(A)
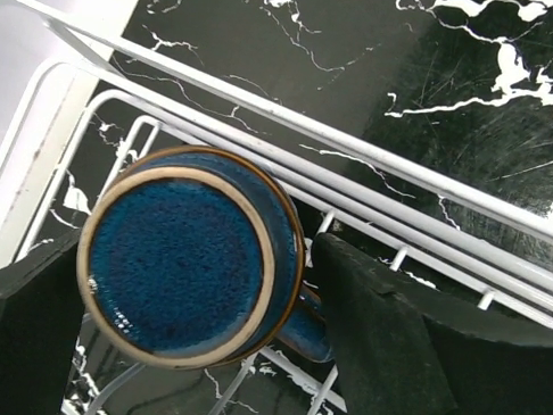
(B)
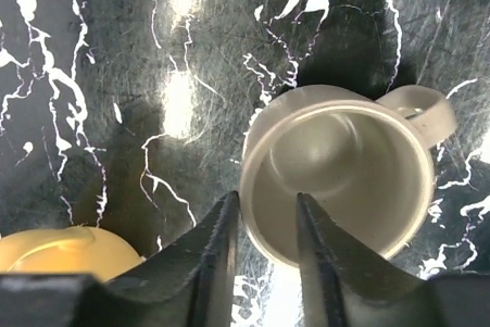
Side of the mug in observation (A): left.
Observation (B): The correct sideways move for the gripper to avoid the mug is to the left.
